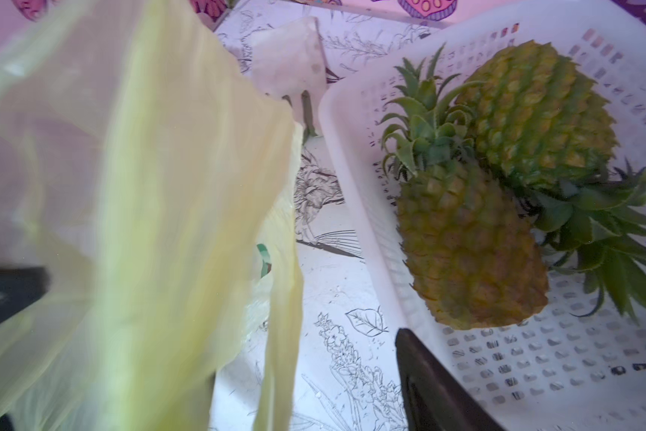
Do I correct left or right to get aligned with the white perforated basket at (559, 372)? right
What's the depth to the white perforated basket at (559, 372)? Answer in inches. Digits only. 8.6
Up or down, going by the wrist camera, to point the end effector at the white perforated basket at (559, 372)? down
